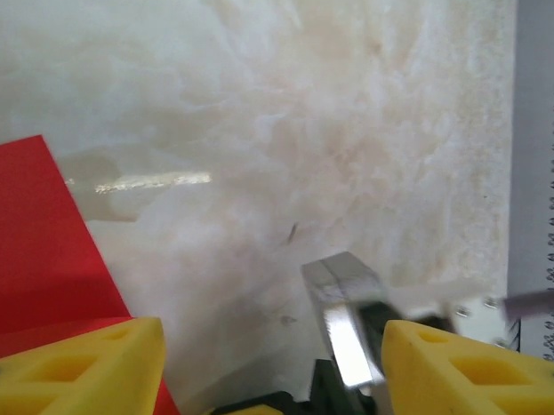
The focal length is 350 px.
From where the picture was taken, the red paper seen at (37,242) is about 11.0 centimeters away.
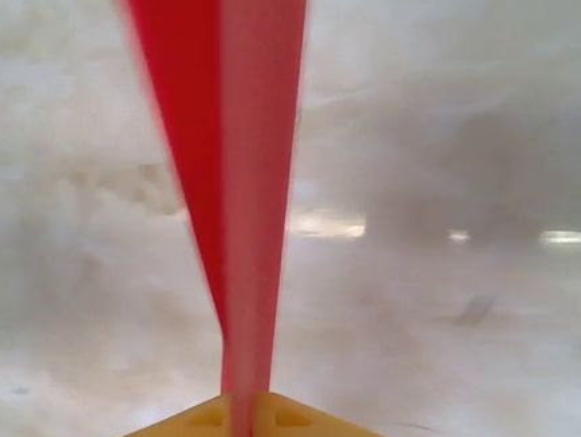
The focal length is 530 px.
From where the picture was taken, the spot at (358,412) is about 18.0 centimeters away.
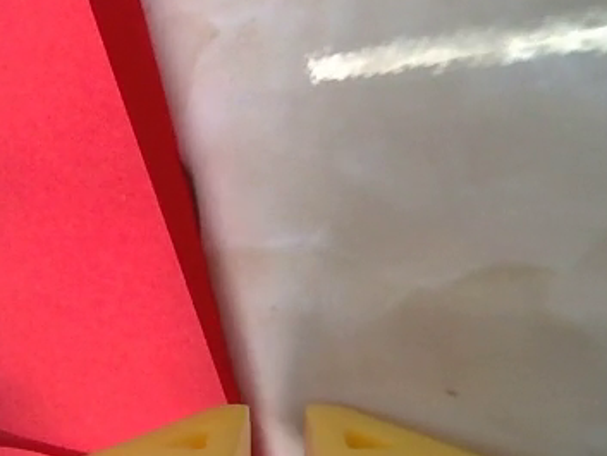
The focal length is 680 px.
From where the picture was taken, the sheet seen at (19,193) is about 11.9 centimeters away.
